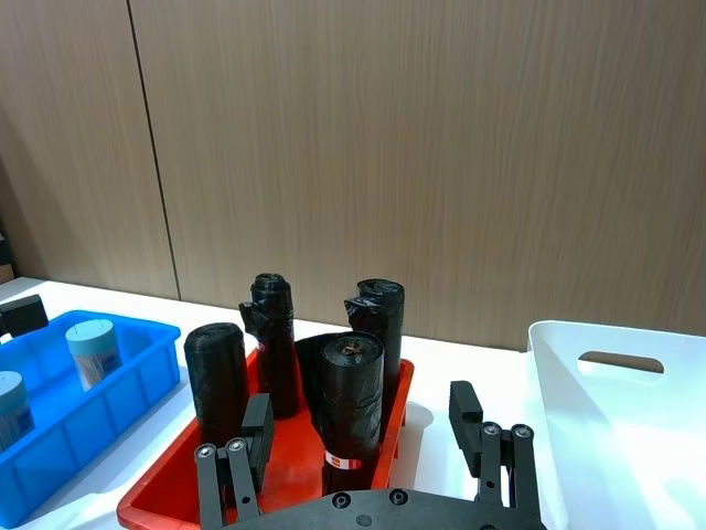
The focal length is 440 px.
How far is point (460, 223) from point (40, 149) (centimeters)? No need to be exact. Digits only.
71
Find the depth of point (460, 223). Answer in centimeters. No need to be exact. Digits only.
57
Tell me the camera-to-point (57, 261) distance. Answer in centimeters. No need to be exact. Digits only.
83
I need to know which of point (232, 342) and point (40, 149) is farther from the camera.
point (40, 149)
